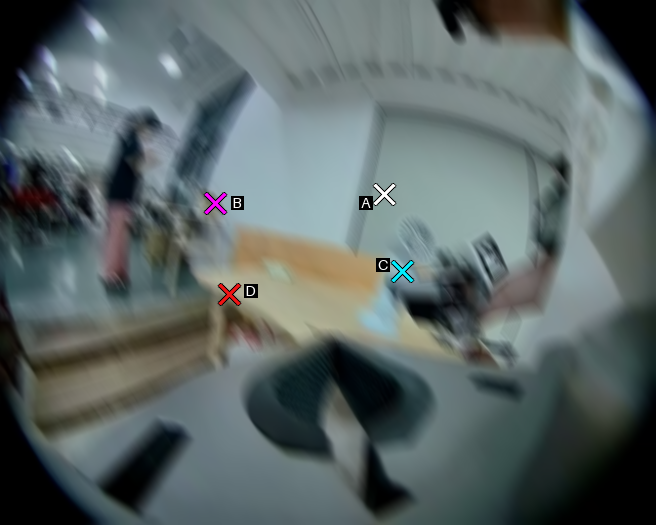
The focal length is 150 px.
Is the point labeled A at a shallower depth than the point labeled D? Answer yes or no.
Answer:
no
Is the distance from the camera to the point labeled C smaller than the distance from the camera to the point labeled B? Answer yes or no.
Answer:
yes
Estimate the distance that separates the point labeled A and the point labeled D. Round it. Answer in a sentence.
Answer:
I'd say 140 centimeters.
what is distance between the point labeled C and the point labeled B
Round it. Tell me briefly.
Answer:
Close to 202 centimeters.
